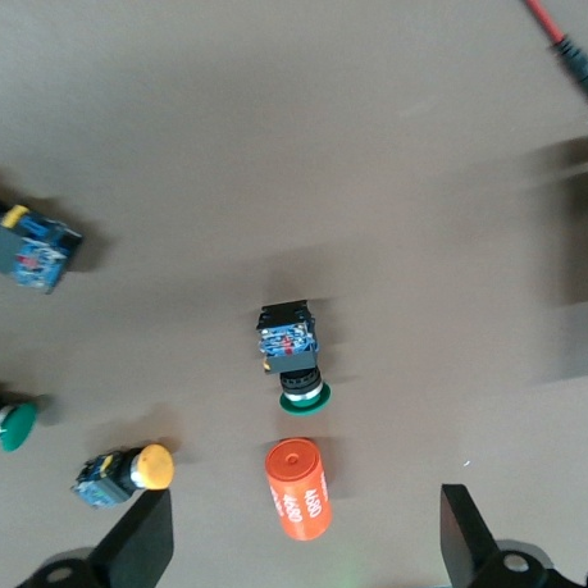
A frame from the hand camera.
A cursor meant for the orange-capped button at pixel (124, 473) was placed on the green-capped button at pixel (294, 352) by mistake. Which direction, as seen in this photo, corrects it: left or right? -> Left.
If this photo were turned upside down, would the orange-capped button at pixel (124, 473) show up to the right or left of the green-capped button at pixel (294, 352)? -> Right.
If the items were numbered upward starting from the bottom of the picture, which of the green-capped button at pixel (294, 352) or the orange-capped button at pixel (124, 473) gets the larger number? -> The green-capped button.
